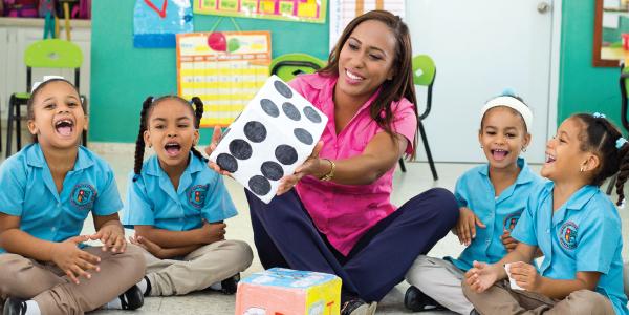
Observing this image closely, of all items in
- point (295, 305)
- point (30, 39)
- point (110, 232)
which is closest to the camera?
point (295, 305)

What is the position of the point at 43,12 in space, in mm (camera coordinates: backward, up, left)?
(-6449, 1088, 2030)

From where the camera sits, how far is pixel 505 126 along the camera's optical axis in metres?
2.15

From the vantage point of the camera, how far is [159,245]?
224 cm

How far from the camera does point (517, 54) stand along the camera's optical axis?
556cm

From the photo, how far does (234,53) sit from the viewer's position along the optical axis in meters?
5.53

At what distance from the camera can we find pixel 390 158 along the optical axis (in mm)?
1979

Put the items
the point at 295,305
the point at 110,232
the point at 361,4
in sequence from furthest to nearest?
the point at 361,4 → the point at 110,232 → the point at 295,305

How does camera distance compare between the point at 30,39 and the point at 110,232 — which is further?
the point at 30,39

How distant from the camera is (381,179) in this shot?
6.86 feet

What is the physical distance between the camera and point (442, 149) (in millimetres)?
5668

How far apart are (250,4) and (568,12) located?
6.68 ft

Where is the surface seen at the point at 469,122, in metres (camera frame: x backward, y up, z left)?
(-5.64, 0.23, -1.01)

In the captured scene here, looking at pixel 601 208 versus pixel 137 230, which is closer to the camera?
pixel 601 208

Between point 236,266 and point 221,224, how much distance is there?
153mm

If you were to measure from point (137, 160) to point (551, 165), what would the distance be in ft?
3.43

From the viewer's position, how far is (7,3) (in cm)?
665

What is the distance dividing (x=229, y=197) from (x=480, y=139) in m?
0.68

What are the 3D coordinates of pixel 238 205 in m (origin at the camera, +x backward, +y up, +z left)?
(-3.66, -0.20, 0.32)

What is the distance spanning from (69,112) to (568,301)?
115cm

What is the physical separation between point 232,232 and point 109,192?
38.2 inches

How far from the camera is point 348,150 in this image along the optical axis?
6.72ft

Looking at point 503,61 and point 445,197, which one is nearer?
point 445,197
